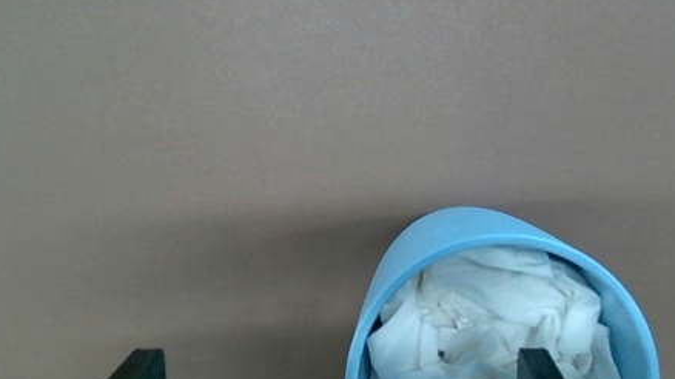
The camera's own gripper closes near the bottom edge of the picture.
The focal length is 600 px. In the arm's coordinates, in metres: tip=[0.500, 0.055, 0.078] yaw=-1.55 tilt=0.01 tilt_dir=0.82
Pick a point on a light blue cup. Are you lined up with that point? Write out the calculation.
Light blue cup: pixel (395, 271)
Where the gripper would land: (343, 361)
Gap right in the image ≈ 0.014 m
Gap up in the image ≈ 0.024 m
Image right, in the arm's axes = (cos(yaw), sin(yaw)) = (cos(-1.55), sin(-1.55)) = (0.021, -1.000)
Image up, in the arm's axes = (-sin(yaw), cos(yaw)) = (1.000, 0.021)
Move = gap right × image right + gap up × image up = 0.014 × (0.021, -1.000) + 0.024 × (1.000, 0.021) = (0.024, -0.013) m
Goal = tip + move = (0.500, 0.055) + (0.024, -0.013) = (0.524, 0.042) m
Length of the move = √(0.024² + (-0.013)²) = 0.027 m
Lined up (within 0.02 m)? 0.027 ≥ 0.02, so no
